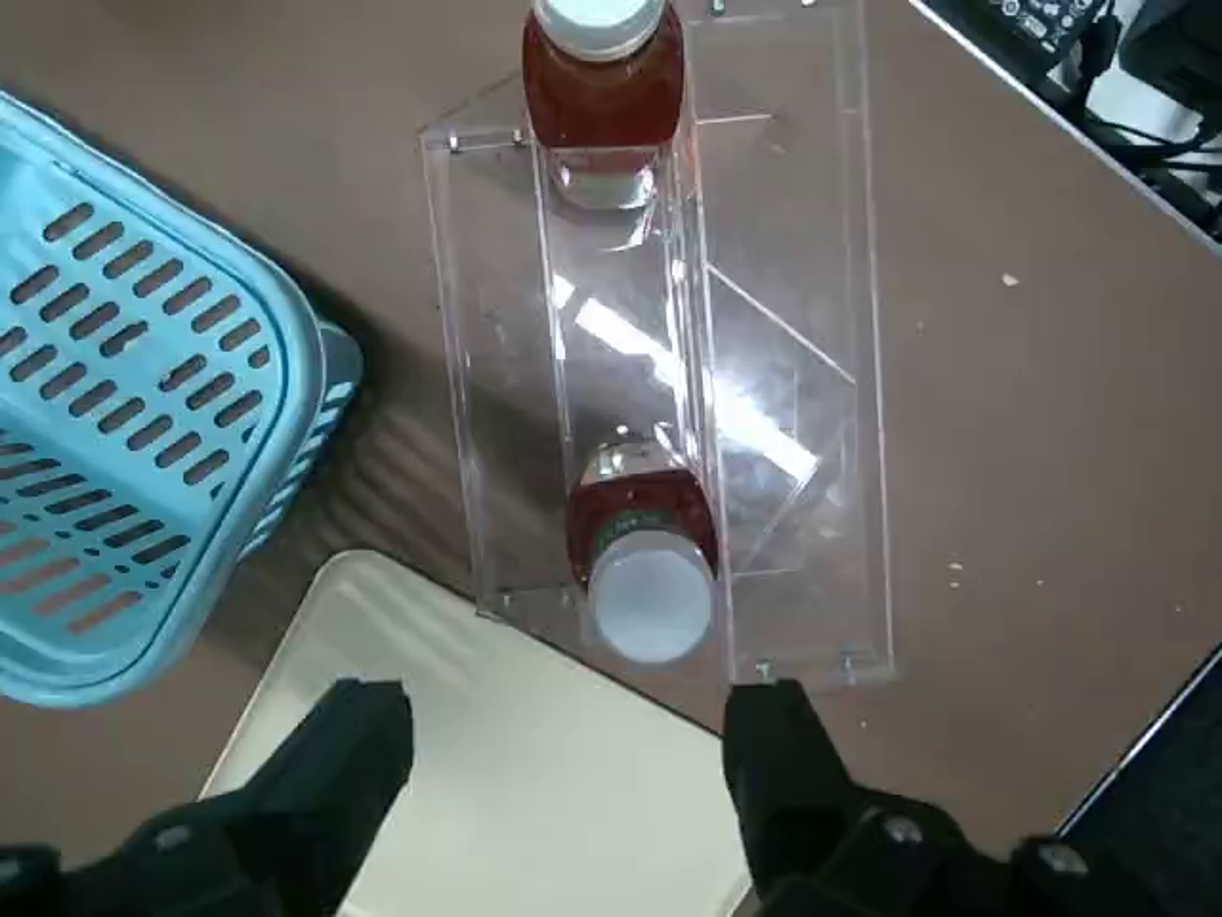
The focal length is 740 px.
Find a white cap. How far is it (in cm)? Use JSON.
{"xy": [652, 583], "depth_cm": 22.9}
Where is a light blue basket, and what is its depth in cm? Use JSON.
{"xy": [176, 386], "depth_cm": 49.5}
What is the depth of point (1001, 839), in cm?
54.1
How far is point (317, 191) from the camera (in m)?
0.48
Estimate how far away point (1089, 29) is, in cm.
47.2
